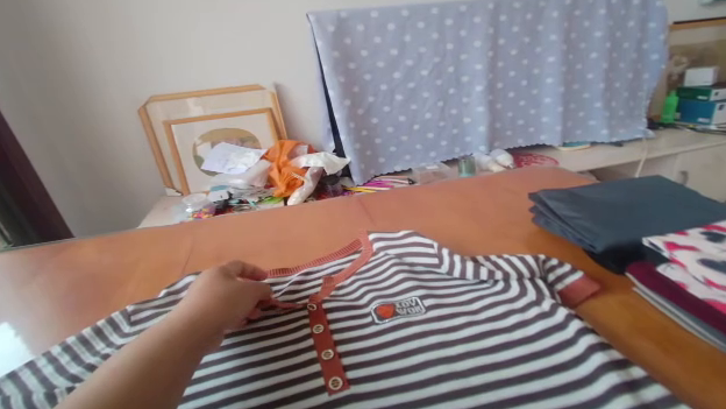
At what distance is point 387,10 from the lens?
99.3 cm

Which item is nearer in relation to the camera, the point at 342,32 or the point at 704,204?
the point at 704,204

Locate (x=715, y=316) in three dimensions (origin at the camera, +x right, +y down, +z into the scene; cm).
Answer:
(30.8, 12.5, 37.6)

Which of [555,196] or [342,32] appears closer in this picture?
[555,196]

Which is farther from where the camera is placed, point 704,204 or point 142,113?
point 142,113

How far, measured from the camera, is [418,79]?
3.800 ft

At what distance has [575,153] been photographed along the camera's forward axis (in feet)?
4.943

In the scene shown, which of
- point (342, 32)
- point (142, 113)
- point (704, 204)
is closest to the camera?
point (704, 204)

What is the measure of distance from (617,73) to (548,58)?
0.346 meters

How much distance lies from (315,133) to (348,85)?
33.7 centimetres

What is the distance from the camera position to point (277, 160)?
4.038 feet

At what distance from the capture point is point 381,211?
67.5 centimetres

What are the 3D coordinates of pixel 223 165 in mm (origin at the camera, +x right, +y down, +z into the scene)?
(-500, -184, 1299)

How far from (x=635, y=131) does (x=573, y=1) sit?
0.760m

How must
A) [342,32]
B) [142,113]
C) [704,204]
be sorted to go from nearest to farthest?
[704,204] → [342,32] → [142,113]

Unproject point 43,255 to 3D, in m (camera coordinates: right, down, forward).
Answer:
(-0.619, 0.126, 0.736)

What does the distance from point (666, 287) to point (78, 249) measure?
84.7 cm

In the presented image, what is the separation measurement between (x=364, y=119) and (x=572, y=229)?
825 millimetres

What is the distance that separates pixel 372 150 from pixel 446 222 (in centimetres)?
70.0

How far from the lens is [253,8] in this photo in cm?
110.5

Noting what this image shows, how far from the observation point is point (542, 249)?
57.2 centimetres

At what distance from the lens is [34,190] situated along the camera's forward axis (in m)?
1.141

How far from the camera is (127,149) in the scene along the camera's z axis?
4.234 ft
